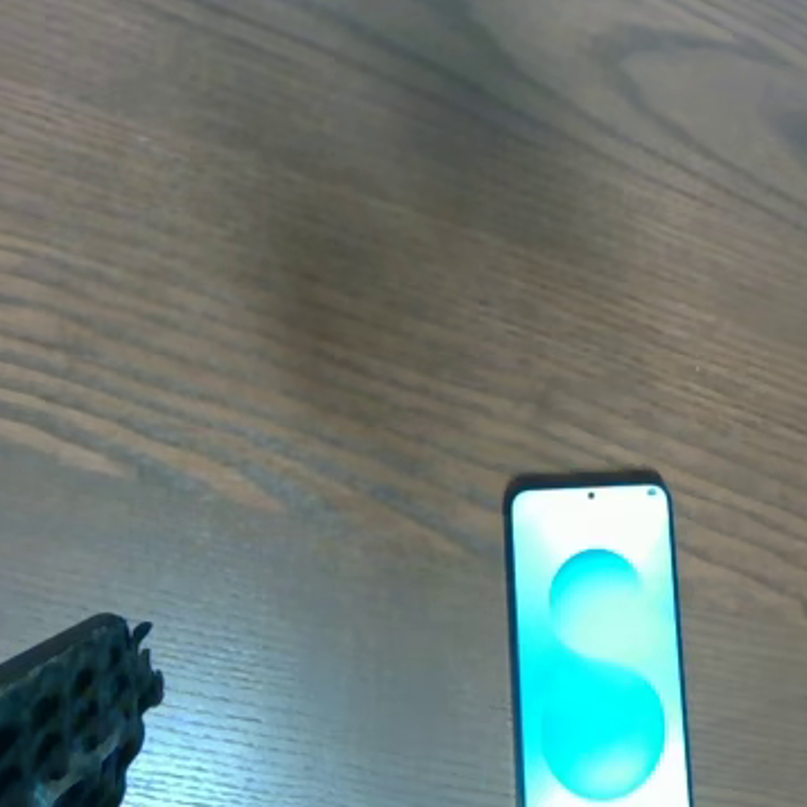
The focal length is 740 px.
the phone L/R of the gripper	right
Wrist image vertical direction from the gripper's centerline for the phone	down
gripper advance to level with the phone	157 millimeters
